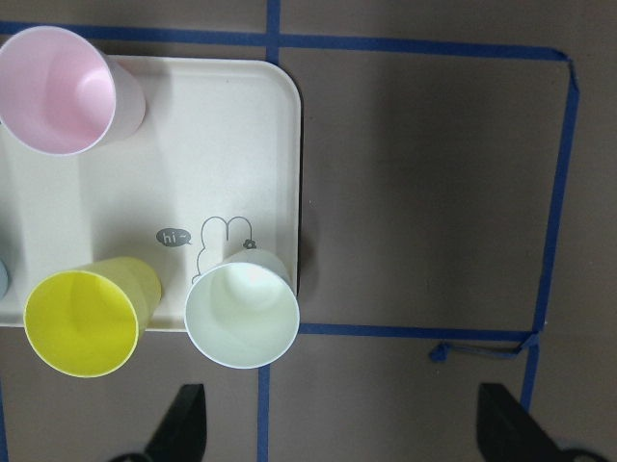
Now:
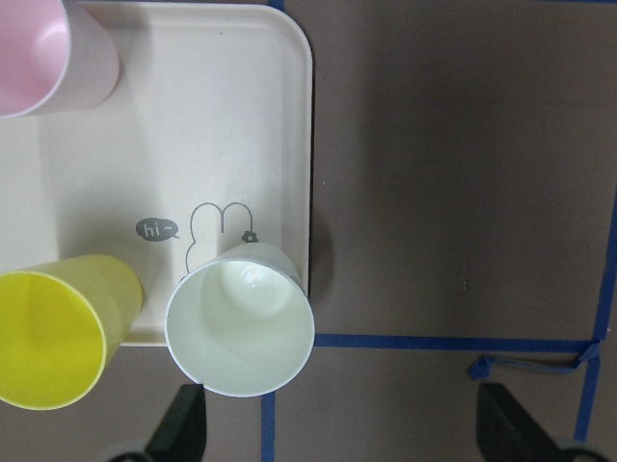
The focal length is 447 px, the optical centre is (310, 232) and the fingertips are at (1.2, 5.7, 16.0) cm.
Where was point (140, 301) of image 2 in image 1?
[159, 296]
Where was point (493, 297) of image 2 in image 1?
[449, 295]
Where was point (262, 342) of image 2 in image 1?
[259, 328]
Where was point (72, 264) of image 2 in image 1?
[111, 264]
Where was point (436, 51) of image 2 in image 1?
[401, 97]
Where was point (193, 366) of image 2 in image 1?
[204, 344]
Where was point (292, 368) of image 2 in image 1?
[281, 347]
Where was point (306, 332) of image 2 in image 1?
[293, 320]
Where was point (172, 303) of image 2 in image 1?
[189, 297]
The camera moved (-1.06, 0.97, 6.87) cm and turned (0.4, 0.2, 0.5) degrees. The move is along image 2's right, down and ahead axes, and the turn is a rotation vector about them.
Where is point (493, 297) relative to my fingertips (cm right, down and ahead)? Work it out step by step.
In image 1: (449, 295)
Lens distortion: small
With the camera's turn undone = (449, 295) rotated by (-0.4, -0.2, -0.5) degrees = (448, 297)
Parallax in x = 448 - 493 = -45 px
Pixels from centre = 448 - 310 = 138 px
Depth = (focal length * move right - pixels from centre * move ahead) / parallax = (447 * (-1.06) - 138 * 6.87) / (-45) = (-473.82 - 948.06) / (-45) = -1421.88 / (-45) = 31.6 cm
Right of the camera = (x - centre x) * depth / focal length = (493 - 310) * 31.6 / 447 = 12.9 cm
Down from the camera = (y - centre y) * depth / focal length = (297 - 232) * 31.6 / 447 = 4.6 cm
Offset = (right, down, depth) - fingertips = (12.9, 4.6, 31.6) - (1.2, 5.7, 16.0) = (11.7, -1.1, 15.6) cm
Would closing now pinch that exact spot? no
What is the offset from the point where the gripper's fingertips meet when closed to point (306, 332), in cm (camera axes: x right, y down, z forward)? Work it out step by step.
In image 1: (293, 320)
Lens distortion: small
With the camera's turn undone = (293, 320) rotated by (-0.4, -0.2, -0.5) degrees = (292, 323)
Parallax in x = 292 - 306 = -14 px
Pixels from centre = 292 - 310 = -18 px
Depth = (focal length * move right - pixels from centre * move ahead) / parallax = (447 * (-1.06) - (-18) * 6.87) / (-14) = (-473.82 - (-123.66)) / (-14) = -350.16 / (-14) = 25.0 cm
Right of the camera = (x - centre x) * depth / focal length = (306 - 310) * 25.0 / 447 = -0.2 cm
Down from the camera = (y - centre y) * depth / focal length = (332 - 232) * 25.0 / 447 = 5.6 cm
Offset = (right, down, depth) - fingertips = (-0.2, 5.6, 25.0) - (1.2, 5.7, 16.0) = (-1.4, -0.1, 9.0) cm
Would closing now pinch that exact spot? no
